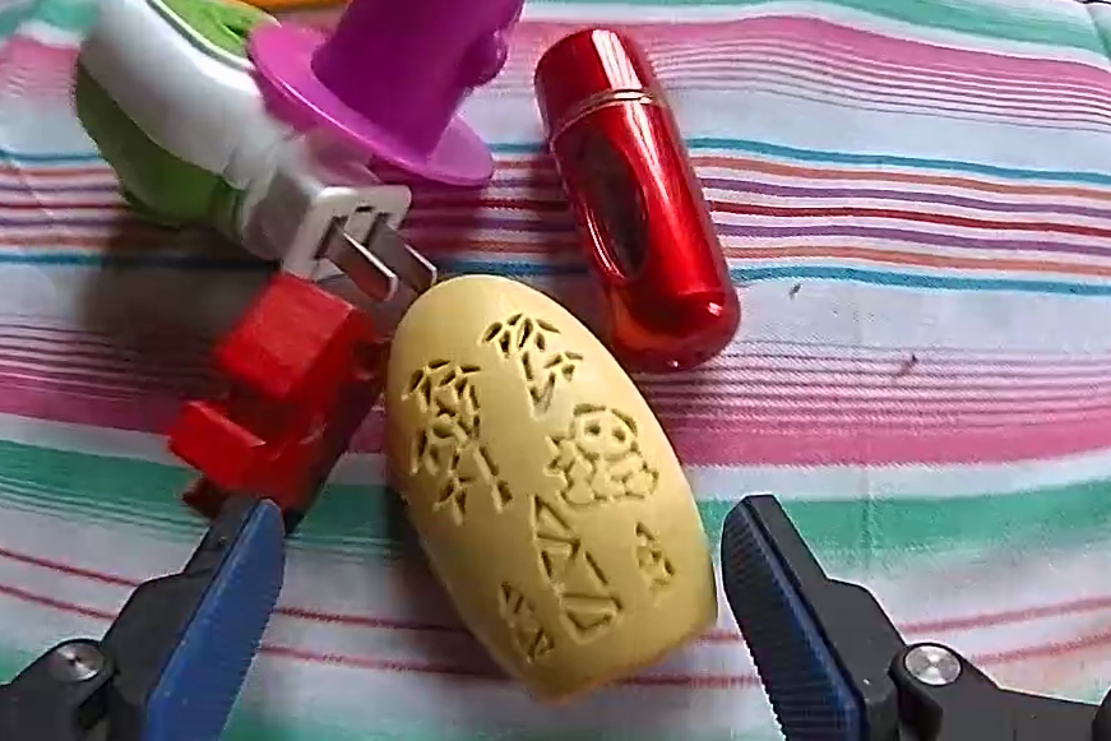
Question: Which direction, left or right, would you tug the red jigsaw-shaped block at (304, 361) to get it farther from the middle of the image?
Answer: left

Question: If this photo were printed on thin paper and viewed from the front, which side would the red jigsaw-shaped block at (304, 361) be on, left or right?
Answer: left

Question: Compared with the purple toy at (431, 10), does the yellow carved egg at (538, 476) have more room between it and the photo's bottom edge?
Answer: no

